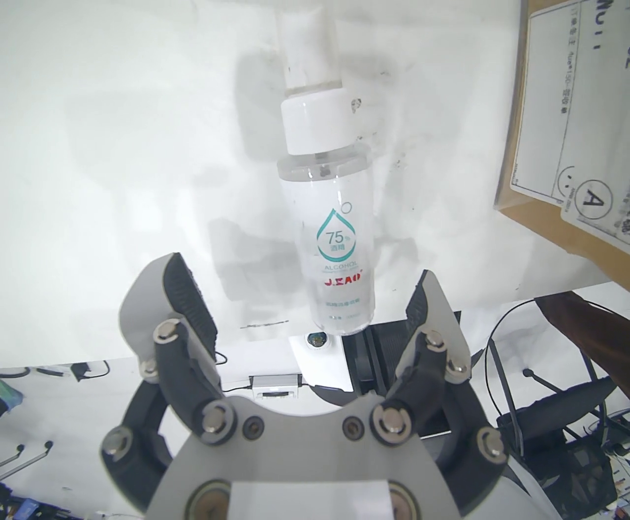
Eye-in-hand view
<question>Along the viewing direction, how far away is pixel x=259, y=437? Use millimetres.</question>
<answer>I'd estimate 57 mm.</answer>
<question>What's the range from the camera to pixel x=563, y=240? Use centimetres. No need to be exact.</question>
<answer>Approximately 9 cm.</answer>
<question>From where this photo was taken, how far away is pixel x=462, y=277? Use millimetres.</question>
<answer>Approximately 165 mm.</answer>
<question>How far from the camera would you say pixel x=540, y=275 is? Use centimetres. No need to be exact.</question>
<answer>Roughly 17 cm.</answer>
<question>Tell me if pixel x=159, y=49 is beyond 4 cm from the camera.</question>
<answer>Yep.</answer>
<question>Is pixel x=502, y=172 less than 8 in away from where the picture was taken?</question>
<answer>Yep.</answer>
